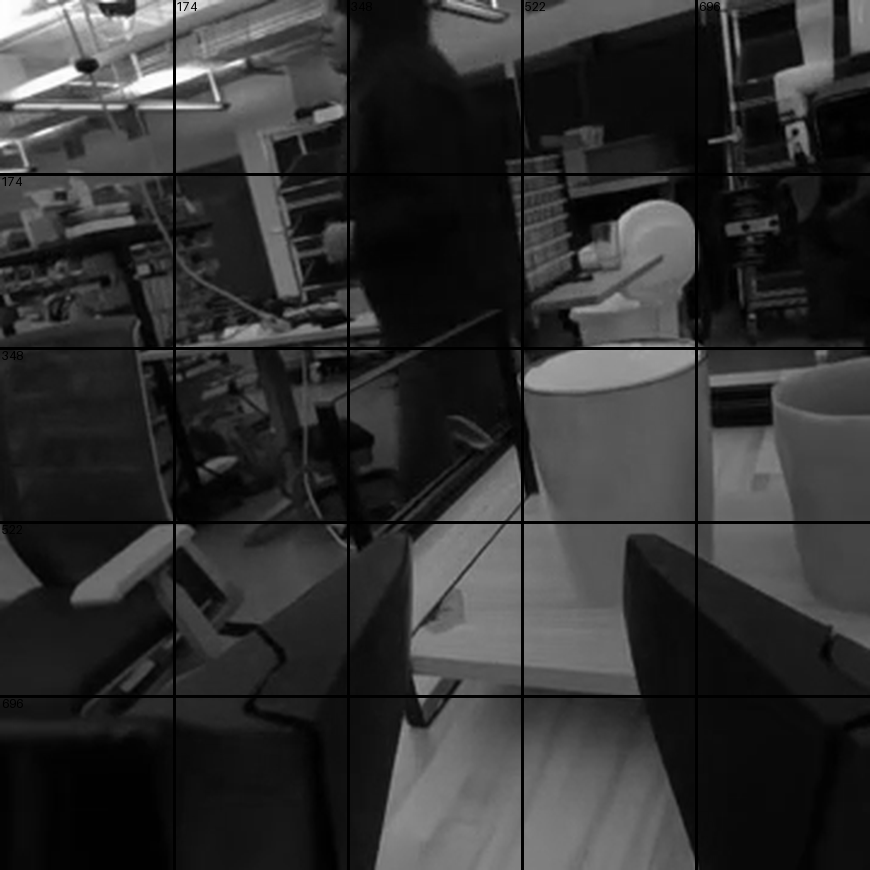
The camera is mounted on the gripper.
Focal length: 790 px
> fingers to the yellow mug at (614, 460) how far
25.5 centimetres
